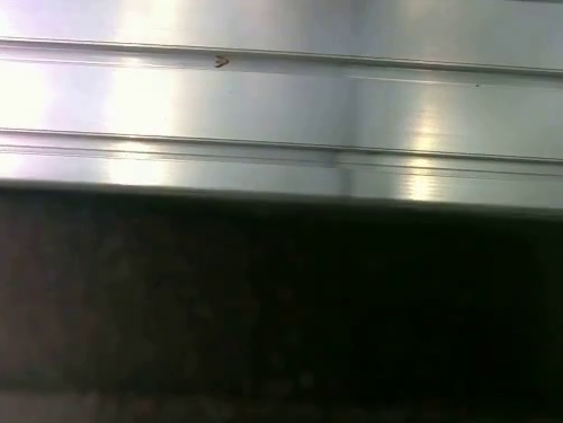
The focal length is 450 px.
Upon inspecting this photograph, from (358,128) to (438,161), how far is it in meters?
0.040

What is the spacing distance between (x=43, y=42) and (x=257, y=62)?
9.4cm

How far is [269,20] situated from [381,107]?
6.3 cm

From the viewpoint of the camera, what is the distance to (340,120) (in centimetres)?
20.4

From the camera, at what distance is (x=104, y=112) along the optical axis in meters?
0.196

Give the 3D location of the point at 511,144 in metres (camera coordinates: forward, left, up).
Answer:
(0.207, -0.104, 0.030)

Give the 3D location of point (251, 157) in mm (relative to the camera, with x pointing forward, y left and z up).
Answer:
(202, 14, 24)

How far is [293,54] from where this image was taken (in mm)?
199

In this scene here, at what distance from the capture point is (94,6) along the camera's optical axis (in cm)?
19.2

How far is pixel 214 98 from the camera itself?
20.0cm

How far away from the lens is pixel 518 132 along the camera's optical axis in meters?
0.208

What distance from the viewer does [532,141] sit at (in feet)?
0.682

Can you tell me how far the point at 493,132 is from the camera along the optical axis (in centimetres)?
20.7

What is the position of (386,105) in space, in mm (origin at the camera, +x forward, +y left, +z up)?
(205, -47, 48)

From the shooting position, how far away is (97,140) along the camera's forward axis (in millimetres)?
197

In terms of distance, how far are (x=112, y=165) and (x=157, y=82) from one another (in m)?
0.042

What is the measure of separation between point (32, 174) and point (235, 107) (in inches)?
3.77

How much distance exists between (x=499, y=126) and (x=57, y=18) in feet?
0.664
